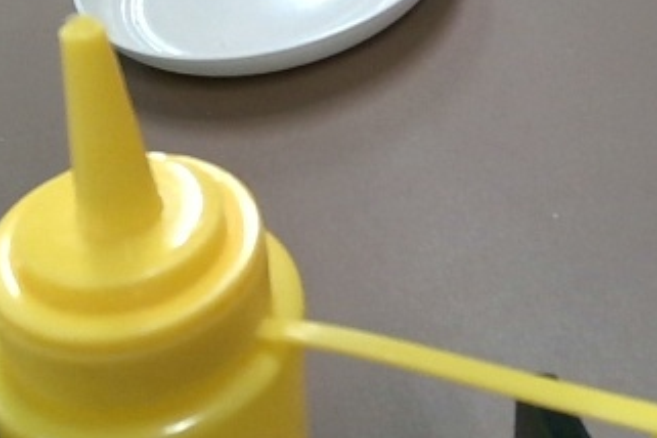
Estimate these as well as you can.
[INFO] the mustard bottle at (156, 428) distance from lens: 11 cm
